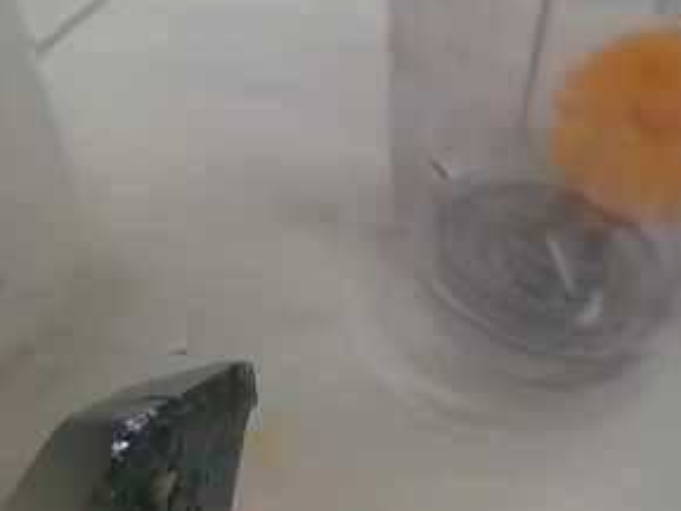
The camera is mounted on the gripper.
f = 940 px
Depth check: which is nearer the camera, pixel 114,483 or pixel 568,450?
That's pixel 114,483.

Please report the distance between the lens and pixel 329,292. (in mm) Roughly is fine.
Somewhere near 265 mm.

Please identify which of pixel 173,318 and pixel 187,431 is nearest the camera.
Pixel 187,431 is nearer the lens.

What distance is pixel 405,299 from the camera at in mm? Roughly is fine.
264 mm.

Checking: how far is pixel 216,429 from my camera right now in mm? Roughly is fine.
Depth: 89 mm.

Please estimate how far pixel 216,429 lies from pixel 187,431. (in mm) Roughly is fine.
approx 8 mm

